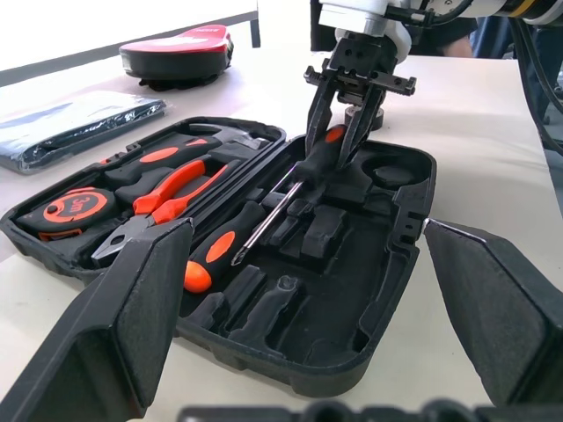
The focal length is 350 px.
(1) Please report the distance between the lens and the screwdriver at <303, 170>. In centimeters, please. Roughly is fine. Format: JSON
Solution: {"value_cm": 27}
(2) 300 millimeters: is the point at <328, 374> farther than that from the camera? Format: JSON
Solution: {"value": false}
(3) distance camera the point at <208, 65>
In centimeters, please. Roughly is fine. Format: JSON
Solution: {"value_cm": 62}
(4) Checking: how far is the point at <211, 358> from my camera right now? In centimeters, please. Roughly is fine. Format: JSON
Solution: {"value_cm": 19}
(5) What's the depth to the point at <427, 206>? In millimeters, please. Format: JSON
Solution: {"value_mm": 245}
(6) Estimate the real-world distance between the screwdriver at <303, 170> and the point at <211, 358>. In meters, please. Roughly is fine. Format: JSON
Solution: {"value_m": 0.15}
